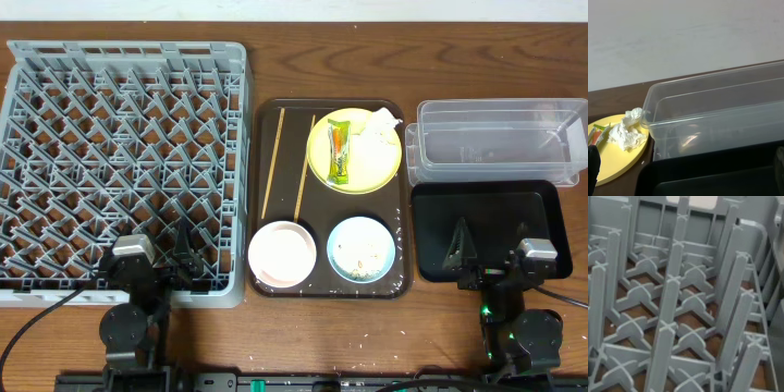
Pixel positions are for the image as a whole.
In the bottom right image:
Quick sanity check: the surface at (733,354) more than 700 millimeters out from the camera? No
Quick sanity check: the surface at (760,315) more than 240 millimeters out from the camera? Yes
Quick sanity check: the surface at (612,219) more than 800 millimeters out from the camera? No
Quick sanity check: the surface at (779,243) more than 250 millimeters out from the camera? Yes
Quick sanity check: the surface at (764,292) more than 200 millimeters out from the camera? Yes
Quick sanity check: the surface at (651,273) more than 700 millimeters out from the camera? No
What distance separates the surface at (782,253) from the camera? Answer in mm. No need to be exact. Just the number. 381
